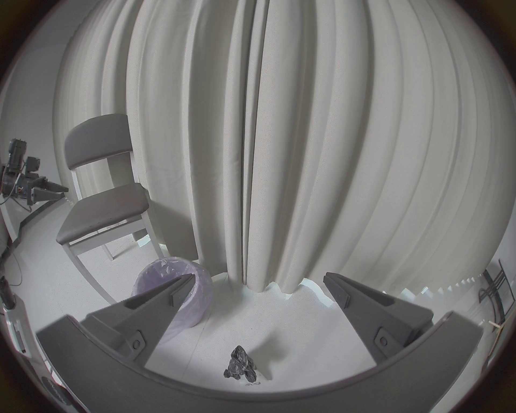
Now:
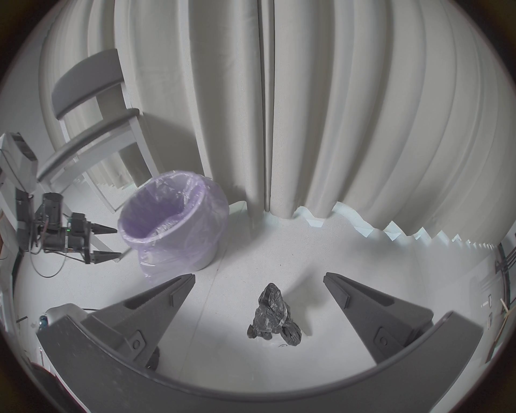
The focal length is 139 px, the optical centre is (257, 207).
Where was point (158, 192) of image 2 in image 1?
[162, 270]
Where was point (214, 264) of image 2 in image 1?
[201, 324]
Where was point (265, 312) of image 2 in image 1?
[235, 362]
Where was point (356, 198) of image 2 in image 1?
[319, 276]
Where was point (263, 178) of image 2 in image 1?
[241, 266]
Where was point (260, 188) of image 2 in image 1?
[239, 272]
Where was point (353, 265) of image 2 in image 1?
[311, 330]
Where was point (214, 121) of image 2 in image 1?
[207, 223]
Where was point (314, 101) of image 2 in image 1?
[279, 224]
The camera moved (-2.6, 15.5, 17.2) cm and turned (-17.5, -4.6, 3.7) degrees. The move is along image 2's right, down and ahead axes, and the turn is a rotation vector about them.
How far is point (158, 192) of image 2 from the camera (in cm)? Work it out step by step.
In image 1: (162, 270)
Lens distortion: too large to triangulate
Depth by eye ≈ 34.8 cm
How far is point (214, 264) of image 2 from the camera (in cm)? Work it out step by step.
In image 1: (201, 324)
Lens distortion: too large to triangulate
Depth by eye ≈ 42.2 cm
